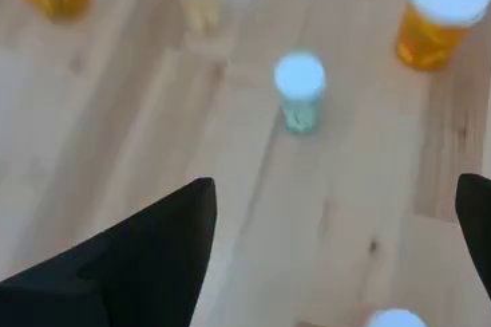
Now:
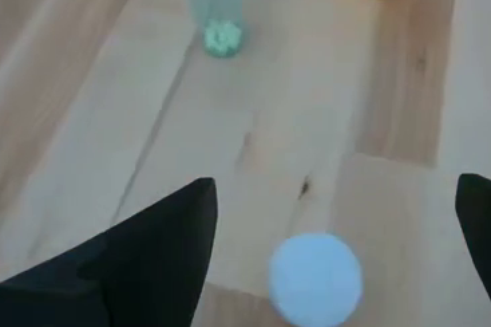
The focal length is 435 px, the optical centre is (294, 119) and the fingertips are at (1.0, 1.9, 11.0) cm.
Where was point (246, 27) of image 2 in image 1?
[320, 106]
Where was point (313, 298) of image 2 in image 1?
out of view
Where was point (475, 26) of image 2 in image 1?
out of view
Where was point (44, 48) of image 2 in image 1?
[158, 130]
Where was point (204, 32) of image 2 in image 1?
[285, 113]
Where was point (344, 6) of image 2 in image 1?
[398, 81]
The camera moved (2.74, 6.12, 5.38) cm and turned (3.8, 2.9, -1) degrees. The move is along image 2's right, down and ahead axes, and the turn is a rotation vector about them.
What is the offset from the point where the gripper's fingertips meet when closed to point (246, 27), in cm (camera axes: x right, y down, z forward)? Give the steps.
Same point in image 1: (320, 106)
Lens distortion: small
With the camera's turn undone = (320, 106) rotated by (-3.8, -2.9, 1) degrees = (298, 135)
Parallax in y = 135 - 27 = 108 px
Pixels from centre = 135 - 119 = 16 px
Depth = (focal length * move down - pixels from centre * move ahead) / parallax = (435 * 6.12 - 16 * 5.38) / 108 = (2662.2 - 86.08) / 108 = 2576.12 / 108 = 23.9 cm
Right of the camera = (x - centre x) * depth / focal length = (246 - 294) * 23.9 / 435 = -2.6 cm
Down from the camera = (y - centre y) * depth / focal length = (27 - 119) * 23.9 / 435 = -5.1 cm
From the fingertips = (right, down, depth) - fingertips = (-2.6, -5.1, 23.9) - (1.0, 1.9, 11.0) = (-3.6, -7.0, 12.9) cm
Between the fingers? no
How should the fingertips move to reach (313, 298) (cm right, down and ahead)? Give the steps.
Same point in image 1: out of view, so can't triangulate
Depth: about 12.4 cm
Right of the camera = (x - centre x) * depth / focal length = (313 - 294) * 12.4 / 435 = 0.5 cm
Down from the camera = (y - centre y) * depth / focal length = (298 - 119) * 12.4 / 435 = 5.1 cm
From the fingertips = (right, down, depth) - fingertips = (0.5, 5.1, 12.4) - (1.0, 1.9, 11.0) = (-0.5, 3.2, 1.4) cm
Between the fingers? no
